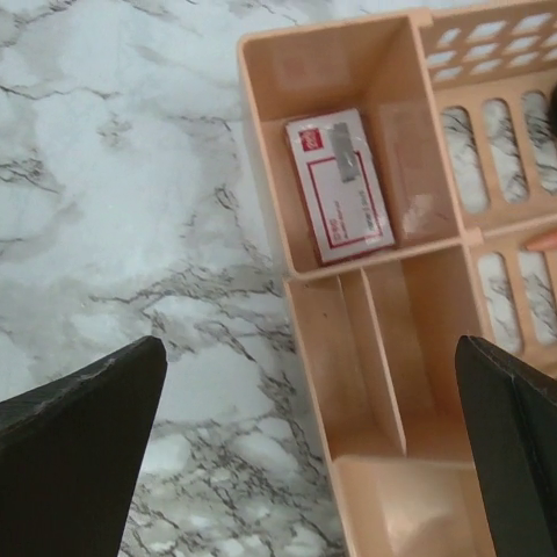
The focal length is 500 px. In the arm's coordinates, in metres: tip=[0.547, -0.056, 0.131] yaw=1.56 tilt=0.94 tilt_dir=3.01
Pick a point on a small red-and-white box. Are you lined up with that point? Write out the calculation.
Small red-and-white box: pixel (341, 187)
Where the gripper would land, going straight down: (286, 335)
Gap right in the picture ≈ 0.025 m
Gap up in the picture ≈ 0.071 m
Picture right, in the arm's axes = (cos(yaw), sin(yaw)) = (cos(1.56), sin(1.56)) = (0.011, 1.000)
Picture up, in the arm's axes = (-sin(yaw), cos(yaw)) = (-1.000, 0.011)
Move = gap right × picture right + gap up × picture up = 0.025 × (0.011, 1.000) + 0.071 × (-1.000, 0.011) = (-0.071, 0.026) m
New position = tip + move = (0.547, -0.056) + (-0.071, 0.026) = (0.476, -0.030) m
Length of the move = √((-0.071)² + 0.026²) = 0.076 m
Lined up (within 0.02 m)? 0.076 ≥ 0.02, so no
